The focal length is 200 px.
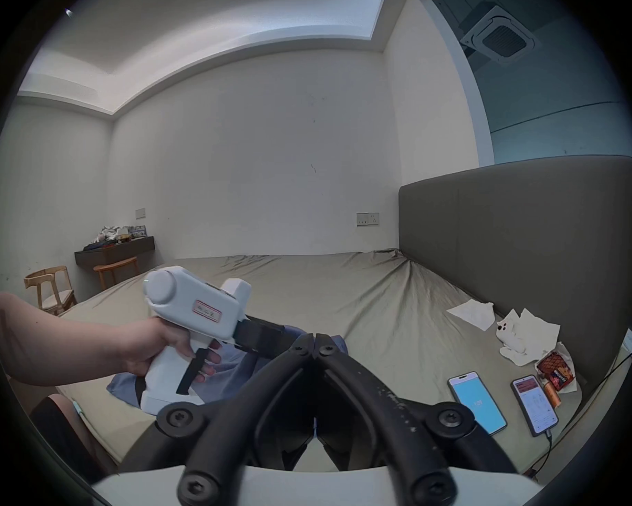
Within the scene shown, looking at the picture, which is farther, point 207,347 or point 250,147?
point 250,147

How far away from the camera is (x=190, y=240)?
59.59 inches

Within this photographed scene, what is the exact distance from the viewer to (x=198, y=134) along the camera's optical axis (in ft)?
4.30

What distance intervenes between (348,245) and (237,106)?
1.51 meters

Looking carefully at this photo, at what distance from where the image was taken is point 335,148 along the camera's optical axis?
133.7 centimetres

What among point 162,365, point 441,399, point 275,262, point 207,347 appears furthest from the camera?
point 275,262

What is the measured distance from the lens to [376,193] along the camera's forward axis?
1399mm

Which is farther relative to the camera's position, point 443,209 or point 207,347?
point 443,209

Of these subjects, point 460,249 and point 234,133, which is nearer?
point 460,249

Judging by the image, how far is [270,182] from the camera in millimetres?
1403

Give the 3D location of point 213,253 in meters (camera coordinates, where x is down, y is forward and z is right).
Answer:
(0.003, 1.533, -0.880)

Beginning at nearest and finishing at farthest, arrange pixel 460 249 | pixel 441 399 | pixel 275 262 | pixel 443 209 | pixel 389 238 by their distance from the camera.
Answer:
1. pixel 441 399
2. pixel 460 249
3. pixel 443 209
4. pixel 275 262
5. pixel 389 238

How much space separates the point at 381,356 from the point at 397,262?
84.9cm

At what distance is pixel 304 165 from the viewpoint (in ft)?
4.50

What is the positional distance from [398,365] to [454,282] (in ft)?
1.87

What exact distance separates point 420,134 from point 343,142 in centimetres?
57.7

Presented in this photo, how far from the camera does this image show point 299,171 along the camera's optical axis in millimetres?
1382

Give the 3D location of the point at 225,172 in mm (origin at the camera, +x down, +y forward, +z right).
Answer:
(-649, 1387, -730)

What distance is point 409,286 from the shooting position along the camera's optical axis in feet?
2.59

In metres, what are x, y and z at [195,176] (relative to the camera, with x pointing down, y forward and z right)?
(-0.650, 1.393, -1.033)

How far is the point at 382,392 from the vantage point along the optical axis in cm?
5.6

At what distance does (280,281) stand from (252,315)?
335 mm

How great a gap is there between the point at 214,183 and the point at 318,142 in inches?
35.36
